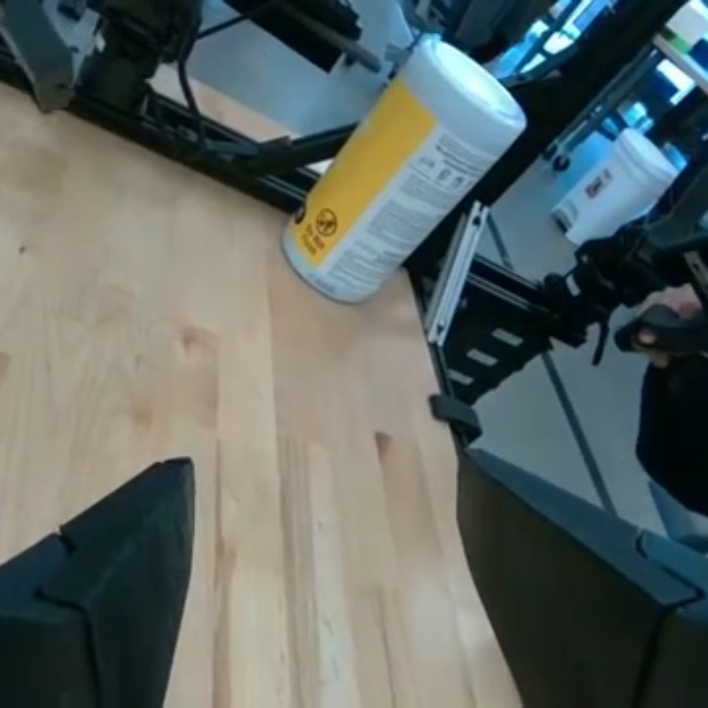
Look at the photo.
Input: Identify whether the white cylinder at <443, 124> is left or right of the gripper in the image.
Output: right
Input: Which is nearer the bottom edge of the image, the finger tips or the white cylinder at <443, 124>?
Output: the finger tips
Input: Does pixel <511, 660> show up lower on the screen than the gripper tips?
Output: yes
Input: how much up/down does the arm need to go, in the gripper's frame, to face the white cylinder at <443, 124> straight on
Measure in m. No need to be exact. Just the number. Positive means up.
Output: 0.06
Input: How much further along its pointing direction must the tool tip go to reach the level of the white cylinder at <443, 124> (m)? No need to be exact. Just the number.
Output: 0.41
